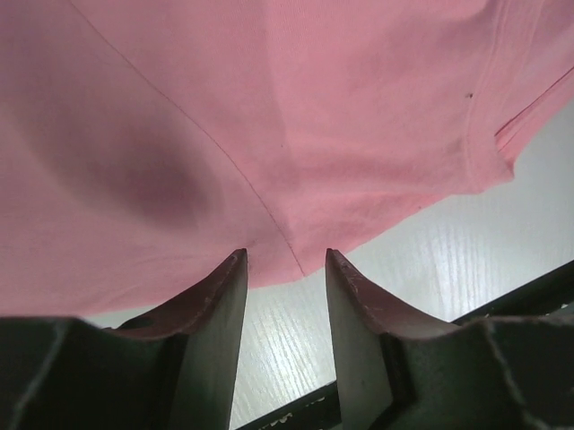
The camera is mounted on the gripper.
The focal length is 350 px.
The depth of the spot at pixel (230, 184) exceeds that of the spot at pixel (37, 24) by 43 millimetres.
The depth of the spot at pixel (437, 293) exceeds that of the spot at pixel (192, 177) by 75 millimetres.
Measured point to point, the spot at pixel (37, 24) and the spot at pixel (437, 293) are 245 millimetres apart.
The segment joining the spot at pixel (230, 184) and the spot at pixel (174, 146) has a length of 30 millimetres.
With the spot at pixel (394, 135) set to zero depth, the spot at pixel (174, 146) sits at -24 millimetres.
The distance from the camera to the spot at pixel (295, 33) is 145 millimetres.
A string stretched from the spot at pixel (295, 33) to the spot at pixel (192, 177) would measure 75 millimetres.
